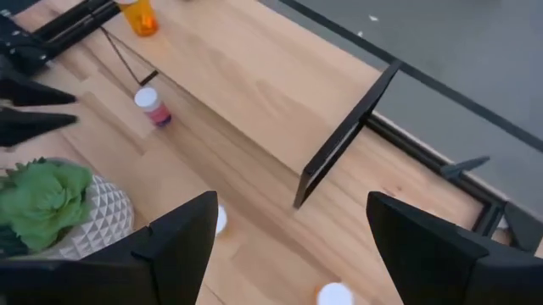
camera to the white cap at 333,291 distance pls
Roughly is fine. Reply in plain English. 35 cm, roughly.
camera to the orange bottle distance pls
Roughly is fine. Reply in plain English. 39 cm, roughly.
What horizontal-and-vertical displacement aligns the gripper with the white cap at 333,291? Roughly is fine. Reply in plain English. 7 cm to the right and 23 cm down to line up with the white cap at 333,291.
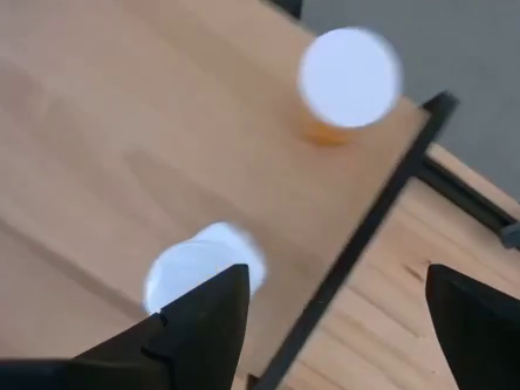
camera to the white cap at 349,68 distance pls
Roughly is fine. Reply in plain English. 17 cm, roughly.
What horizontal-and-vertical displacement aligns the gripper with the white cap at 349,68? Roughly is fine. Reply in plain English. 1 cm to the right and 6 cm up to line up with the white cap at 349,68.
